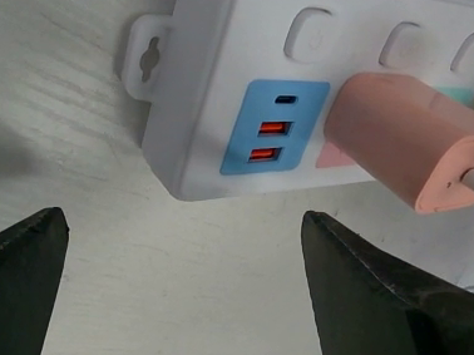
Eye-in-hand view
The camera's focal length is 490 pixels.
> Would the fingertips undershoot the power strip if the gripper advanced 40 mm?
no
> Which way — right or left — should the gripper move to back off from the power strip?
left
